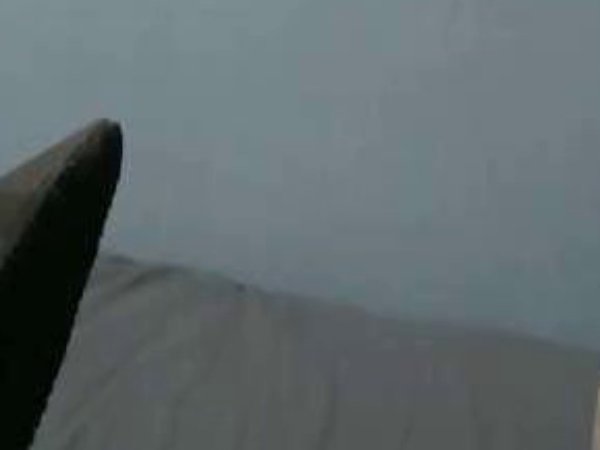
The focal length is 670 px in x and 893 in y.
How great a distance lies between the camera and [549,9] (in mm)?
712

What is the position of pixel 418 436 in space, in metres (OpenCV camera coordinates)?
(0.101, 0.133, 0.576)

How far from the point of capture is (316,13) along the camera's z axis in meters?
0.793

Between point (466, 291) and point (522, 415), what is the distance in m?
0.213

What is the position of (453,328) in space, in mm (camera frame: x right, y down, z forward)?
(173, 86, 756)

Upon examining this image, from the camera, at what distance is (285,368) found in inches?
26.37

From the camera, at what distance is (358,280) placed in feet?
2.757

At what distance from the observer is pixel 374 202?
81.4cm

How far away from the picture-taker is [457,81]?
756 millimetres

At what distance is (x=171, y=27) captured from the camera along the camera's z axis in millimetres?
857

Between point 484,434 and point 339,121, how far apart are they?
34.3 centimetres

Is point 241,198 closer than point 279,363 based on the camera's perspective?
No

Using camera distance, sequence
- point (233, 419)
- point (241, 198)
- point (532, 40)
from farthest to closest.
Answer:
1. point (241, 198)
2. point (532, 40)
3. point (233, 419)

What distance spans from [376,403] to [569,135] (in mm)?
319

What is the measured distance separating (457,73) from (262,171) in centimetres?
25.9

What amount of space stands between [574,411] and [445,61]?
12.47 inches

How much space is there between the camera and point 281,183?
0.849 metres

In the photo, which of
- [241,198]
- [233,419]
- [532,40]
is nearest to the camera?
[233,419]

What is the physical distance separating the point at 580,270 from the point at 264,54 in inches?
16.32

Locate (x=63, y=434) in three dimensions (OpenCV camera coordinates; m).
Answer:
(-0.198, 0.131, 0.589)

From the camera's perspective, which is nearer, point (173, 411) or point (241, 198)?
point (173, 411)

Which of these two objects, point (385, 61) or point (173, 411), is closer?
point (173, 411)

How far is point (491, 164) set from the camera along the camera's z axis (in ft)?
2.499
